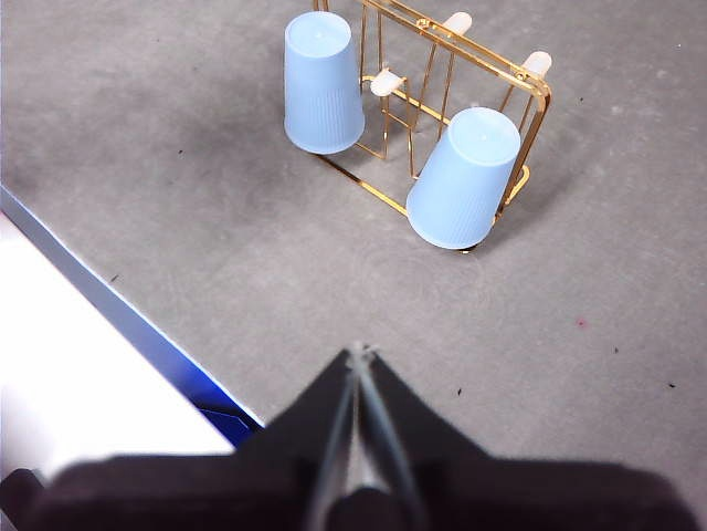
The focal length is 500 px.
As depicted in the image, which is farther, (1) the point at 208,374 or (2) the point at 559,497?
(1) the point at 208,374

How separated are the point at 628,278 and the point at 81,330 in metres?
0.519

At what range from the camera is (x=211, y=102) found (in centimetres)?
57.9

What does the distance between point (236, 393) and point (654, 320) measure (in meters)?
0.387

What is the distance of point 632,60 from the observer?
597mm

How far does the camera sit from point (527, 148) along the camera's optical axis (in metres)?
0.415

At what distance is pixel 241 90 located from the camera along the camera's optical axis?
58.6cm

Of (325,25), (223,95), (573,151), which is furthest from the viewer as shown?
(223,95)

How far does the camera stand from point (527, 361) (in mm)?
450

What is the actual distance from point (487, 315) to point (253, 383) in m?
0.224

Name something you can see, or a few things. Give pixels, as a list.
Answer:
- rack [486,58]

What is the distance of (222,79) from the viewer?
0.593m

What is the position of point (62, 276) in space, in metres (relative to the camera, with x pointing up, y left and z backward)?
(-0.012, 0.293, -0.489)

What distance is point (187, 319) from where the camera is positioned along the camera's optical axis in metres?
0.468

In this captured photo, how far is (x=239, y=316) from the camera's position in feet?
1.541

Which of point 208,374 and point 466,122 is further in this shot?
point 208,374

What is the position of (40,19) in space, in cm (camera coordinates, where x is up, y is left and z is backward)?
(31.4, 41.3, -63.7)

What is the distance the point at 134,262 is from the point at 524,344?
382 mm
